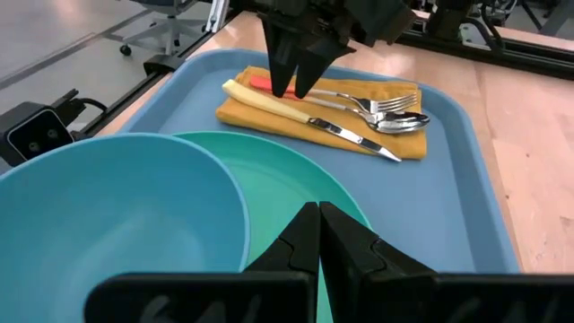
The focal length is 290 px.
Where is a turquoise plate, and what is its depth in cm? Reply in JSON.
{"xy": [283, 180], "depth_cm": 26.0}
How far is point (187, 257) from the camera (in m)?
0.20
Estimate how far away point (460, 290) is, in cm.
3.5
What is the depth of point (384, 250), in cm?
6.7
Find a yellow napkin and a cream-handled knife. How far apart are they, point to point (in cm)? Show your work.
Yellow napkin: at (236, 113), depth ≈ 31.9 cm
Cream-handled knife: at (242, 93), depth ≈ 33.9 cm
Offset in the image plane ≈ 2.7 cm
Depth offset = 33.9 - 31.9 = 2.0 cm
Total distance = sqrt(offset in the image plane^2 + depth offset^2) = sqrt(2.7^2 + 2.0^2) = 3.4 cm
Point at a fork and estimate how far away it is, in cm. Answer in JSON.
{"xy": [395, 104], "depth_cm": 34.7}
